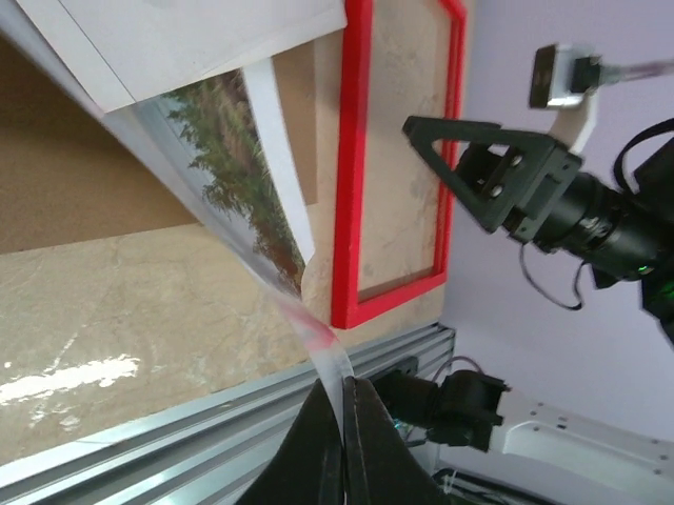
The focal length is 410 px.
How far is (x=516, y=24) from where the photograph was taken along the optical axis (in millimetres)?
780

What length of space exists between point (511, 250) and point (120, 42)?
729 mm

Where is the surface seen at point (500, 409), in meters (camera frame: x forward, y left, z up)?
(0.472, -0.187, -0.180)

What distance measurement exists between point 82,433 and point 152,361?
0.05 m

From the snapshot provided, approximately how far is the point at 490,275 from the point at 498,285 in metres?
0.03

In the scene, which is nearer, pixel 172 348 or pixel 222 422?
pixel 172 348

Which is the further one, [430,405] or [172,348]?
[430,405]

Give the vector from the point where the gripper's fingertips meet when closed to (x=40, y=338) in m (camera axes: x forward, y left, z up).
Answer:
(0.099, 0.143, -0.006)

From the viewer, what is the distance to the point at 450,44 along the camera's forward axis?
644 mm

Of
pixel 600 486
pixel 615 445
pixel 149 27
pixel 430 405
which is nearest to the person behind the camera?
pixel 149 27

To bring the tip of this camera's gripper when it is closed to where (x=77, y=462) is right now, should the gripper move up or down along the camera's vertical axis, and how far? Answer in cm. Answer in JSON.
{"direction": "down", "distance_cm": 7.6}

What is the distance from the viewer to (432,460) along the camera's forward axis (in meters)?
0.77

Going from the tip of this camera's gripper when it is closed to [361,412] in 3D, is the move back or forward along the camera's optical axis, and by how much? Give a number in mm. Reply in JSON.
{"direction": "back", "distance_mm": 22}

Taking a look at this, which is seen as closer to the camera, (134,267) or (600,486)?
(134,267)

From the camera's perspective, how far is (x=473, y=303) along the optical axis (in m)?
0.81

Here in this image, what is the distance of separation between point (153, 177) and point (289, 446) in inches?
8.19

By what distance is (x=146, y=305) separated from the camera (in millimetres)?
241

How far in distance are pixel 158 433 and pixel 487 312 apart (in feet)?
2.22

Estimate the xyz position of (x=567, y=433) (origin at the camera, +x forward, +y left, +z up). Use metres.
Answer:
(0.434, -0.244, -0.192)

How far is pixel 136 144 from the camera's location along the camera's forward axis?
220 millimetres

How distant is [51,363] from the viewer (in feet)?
0.65

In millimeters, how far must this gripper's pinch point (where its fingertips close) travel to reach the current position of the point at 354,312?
331

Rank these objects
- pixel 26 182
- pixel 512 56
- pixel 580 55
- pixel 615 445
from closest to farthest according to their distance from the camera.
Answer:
pixel 26 182
pixel 580 55
pixel 615 445
pixel 512 56

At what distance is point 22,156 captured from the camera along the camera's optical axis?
0.583 feet

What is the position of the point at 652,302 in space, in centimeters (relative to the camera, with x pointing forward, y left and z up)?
(28.8, -22.2, -3.4)

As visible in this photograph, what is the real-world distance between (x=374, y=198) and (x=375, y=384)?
0.806 ft

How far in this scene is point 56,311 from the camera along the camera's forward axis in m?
0.20
